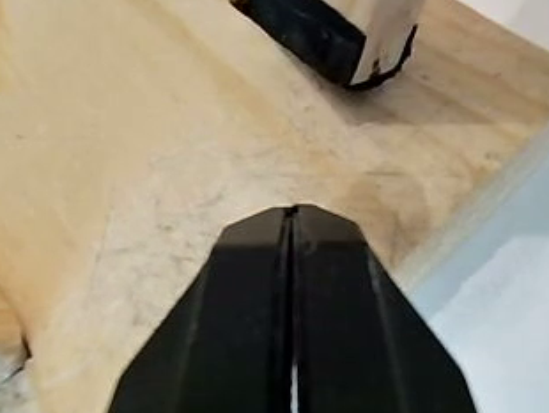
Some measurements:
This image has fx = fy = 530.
Is pixel (x=195, y=22) nearer to the camera than pixel (x=386, y=174), or the other way round? -> pixel (x=386, y=174)
What is the depth value of pixel (x=114, y=94)? (Unit: mm) Number only. -> 127
How far is pixel (x=66, y=321) from where the picture was taken? (Unit: mm) Number only. -> 107
